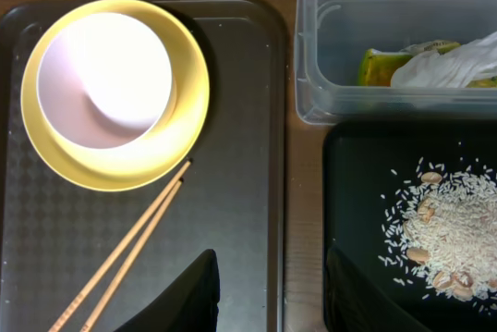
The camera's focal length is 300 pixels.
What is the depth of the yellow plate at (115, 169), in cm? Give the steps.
Real size: about 18.3 cm
Edges: (21, 95), (208, 95)
Size in pixels = 208 - 21 = 187 px
Distance = focal length * real size / size in pixels = 300 * 18.3 / 187 = 29.4 cm
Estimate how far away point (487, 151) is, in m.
0.28
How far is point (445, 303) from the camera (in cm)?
27.9
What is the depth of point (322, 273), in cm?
28.7
